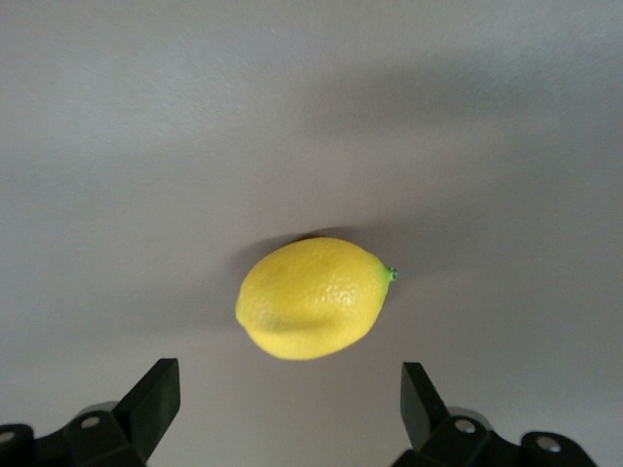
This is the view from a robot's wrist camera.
Wrist-cam up/down from the gripper axis toward the lemon seen at x=312, y=298: up
